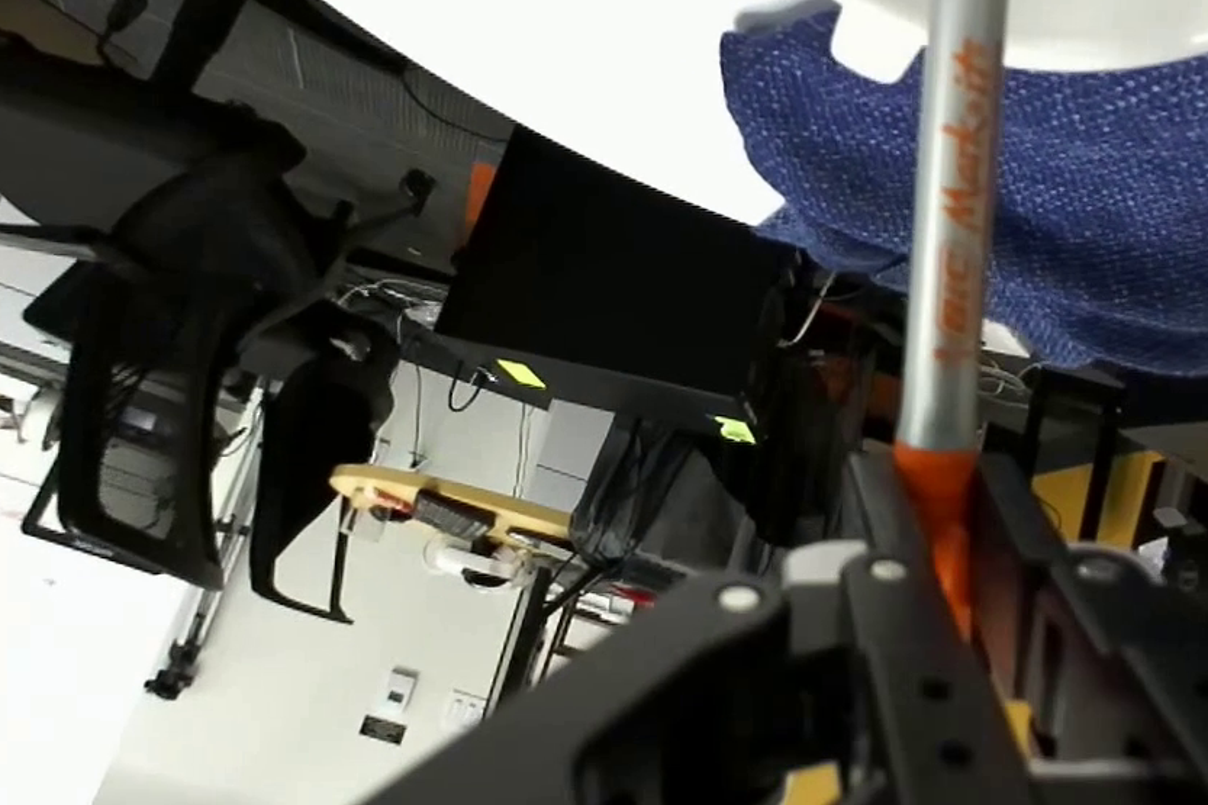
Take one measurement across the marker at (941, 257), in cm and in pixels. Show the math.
Physical size ≈ 1.1 cm
Opposite edges: (911, 256), (988, 260)
Size in the image = √((988 − 911)² + (260 − 256)²) = 77 px
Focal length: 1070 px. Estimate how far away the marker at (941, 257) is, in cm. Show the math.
Distance from the camera = focal length × physical size ÷ size in the image = 1070 × 1.1 ÷ 77 = 15.3 cm
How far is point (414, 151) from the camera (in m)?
2.42
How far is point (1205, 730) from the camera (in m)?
0.09
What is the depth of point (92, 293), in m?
1.28
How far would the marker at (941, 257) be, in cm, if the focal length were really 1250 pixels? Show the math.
Distance from the camera = focal length × physical size ÷ size in the image = 1250 × 1.1 ÷ 77 = 17.9 cm
